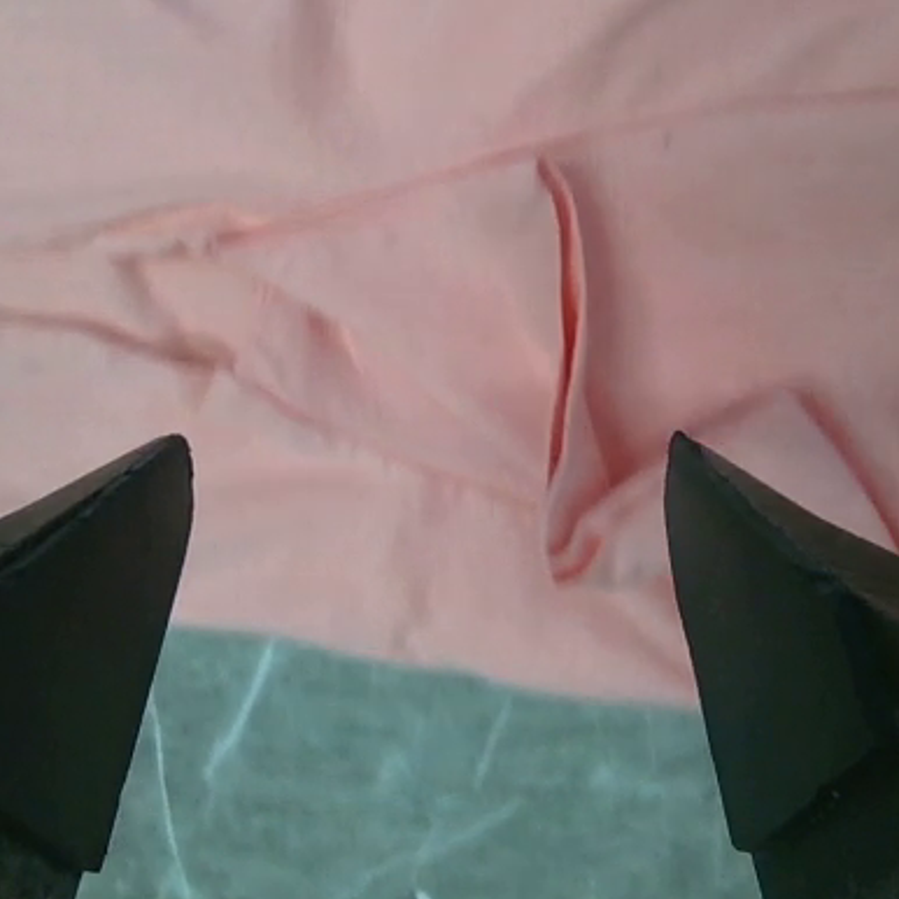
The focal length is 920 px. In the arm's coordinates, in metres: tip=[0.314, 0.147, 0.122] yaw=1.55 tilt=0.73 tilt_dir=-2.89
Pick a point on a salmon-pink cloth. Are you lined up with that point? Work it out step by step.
Salmon-pink cloth: at (425, 166)
Going straight down, the gripper lands at: (533, 347)
Gap right in the picture ≈ -0.031 m
Gap up in the picture ≈ 0.049 m
Picture right, in the arm's axes = (cos(yaw), sin(yaw)) = (cos(1.55), sin(1.55)) = (0.021, 1.000)
Picture up, in the arm's axes = (-sin(yaw), cos(yaw)) = (-1.000, 0.021)
Move = gap right · picture right + gap up · picture up = -0.031 · (0.021, 1.000) + 0.049 · (-1.000, 0.021) = (-0.050, -0.030) m
Target = tip + move = (0.314, 0.147) + (-0.050, -0.030) = (0.264, 0.117) m
Distance to move = √((-0.050)² + (-0.030)²) = 0.058 m
Lined up (within 0.02 m)? 0.058 ≥ 0.02, so no
